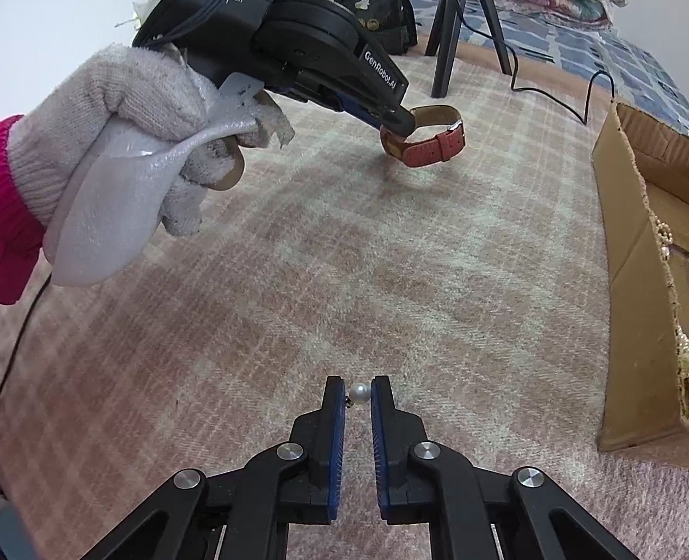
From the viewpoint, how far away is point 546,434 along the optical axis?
0.402ft

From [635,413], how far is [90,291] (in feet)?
1.13

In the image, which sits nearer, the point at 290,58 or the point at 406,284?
the point at 290,58

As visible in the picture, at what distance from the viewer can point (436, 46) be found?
14.16 inches

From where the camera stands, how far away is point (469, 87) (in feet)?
0.99

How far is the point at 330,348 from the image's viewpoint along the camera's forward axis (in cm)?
16.1

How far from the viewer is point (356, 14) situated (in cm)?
34.0

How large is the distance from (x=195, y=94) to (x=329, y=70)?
5.6 cm

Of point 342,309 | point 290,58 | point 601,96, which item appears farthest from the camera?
point 601,96

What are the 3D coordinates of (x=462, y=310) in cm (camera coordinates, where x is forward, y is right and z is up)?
(16.3, 6.0, -1.5)

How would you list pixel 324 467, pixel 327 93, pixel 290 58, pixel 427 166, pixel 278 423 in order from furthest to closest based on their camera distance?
pixel 427 166 > pixel 327 93 > pixel 278 423 > pixel 290 58 > pixel 324 467

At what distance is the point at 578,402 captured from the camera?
128 millimetres

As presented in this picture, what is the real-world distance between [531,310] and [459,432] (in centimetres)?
7.6

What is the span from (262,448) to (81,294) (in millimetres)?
198

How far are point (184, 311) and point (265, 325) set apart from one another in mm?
55

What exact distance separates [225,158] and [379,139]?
6.03 inches

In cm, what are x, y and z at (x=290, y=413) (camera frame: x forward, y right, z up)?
(14.5, -2.5, -6.1)

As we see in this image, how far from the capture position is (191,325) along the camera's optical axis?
17.7cm

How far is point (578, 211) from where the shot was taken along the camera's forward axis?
0.19 meters

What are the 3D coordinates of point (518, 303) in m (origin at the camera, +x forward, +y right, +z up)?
(0.161, 0.092, -0.011)

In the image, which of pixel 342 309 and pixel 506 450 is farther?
pixel 342 309

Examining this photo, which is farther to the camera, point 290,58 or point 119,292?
point 119,292

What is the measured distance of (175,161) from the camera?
0.375ft
